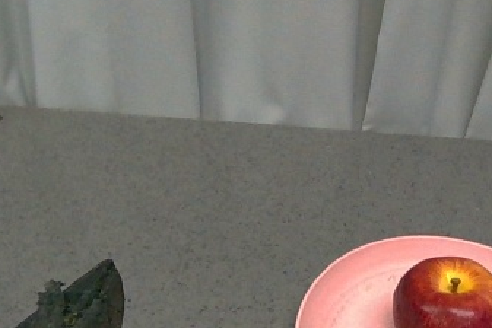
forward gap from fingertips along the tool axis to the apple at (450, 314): 20 centimetres
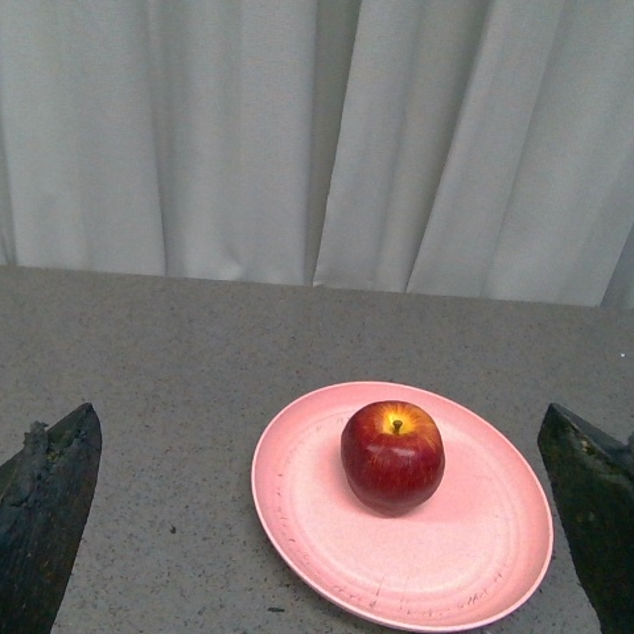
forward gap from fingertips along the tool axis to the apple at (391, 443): 21 centimetres
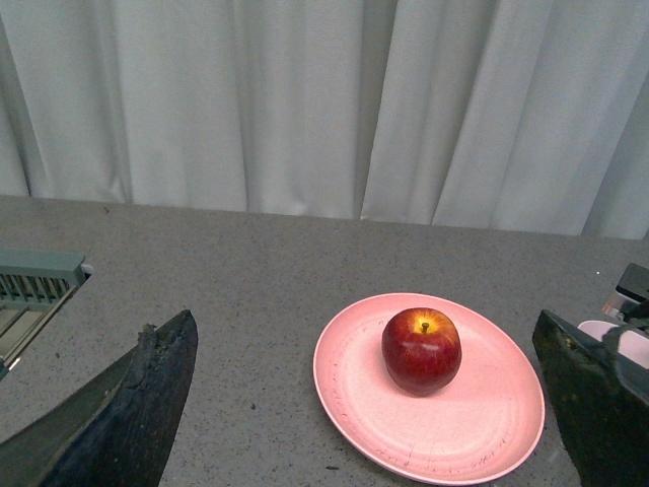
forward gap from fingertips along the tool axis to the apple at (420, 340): 21 centimetres
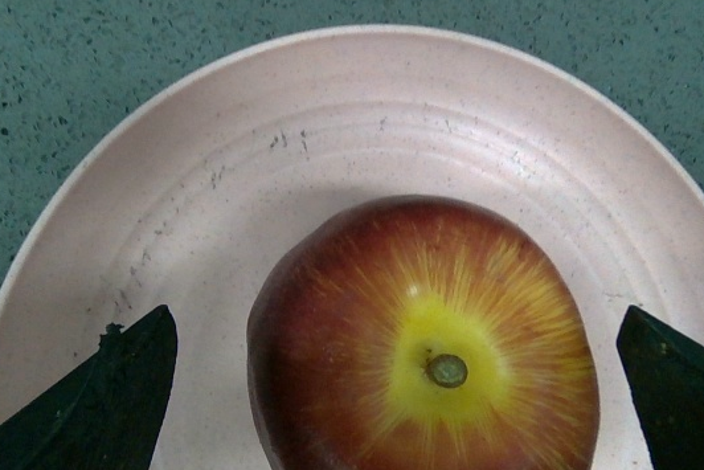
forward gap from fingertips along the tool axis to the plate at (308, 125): 8 centimetres
